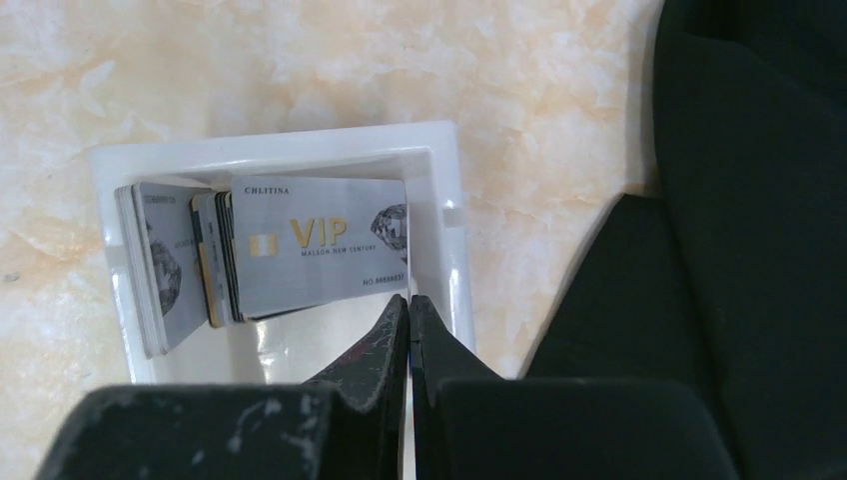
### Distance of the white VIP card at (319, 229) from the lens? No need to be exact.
17 centimeters

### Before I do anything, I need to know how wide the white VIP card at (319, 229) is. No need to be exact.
6 centimeters

